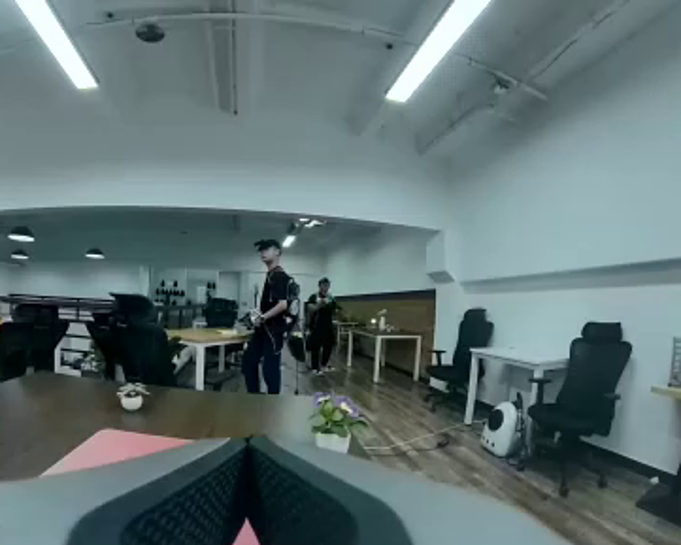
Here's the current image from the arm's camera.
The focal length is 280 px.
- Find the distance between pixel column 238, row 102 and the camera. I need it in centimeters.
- Estimated at 272.4 centimeters.
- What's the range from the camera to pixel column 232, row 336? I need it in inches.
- Estimated at 100.8 inches.
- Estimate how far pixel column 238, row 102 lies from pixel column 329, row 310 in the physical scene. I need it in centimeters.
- It comes to 313.7 centimeters.
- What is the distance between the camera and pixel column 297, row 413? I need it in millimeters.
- I'd estimate 809 millimeters.
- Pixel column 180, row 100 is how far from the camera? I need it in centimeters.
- Roughly 262.5 centimeters.
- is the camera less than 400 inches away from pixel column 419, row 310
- yes
